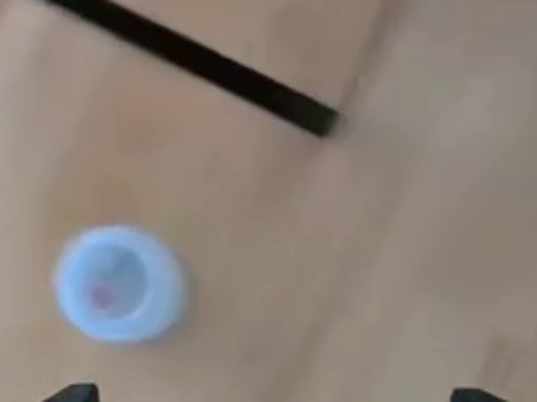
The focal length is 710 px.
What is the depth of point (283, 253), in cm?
25.6
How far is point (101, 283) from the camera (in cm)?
25.3
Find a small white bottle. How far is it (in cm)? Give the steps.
Location: (116, 281)
Edges: (55, 284), (185, 284)
Apparent size = 185 - 55 = 130 px
Physical size ≈ 4.7 cm
Distance from the camera = focal length * physical size / apparent size = 710 * 4.7 / 130 = 25.7 cm
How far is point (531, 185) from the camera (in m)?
0.25
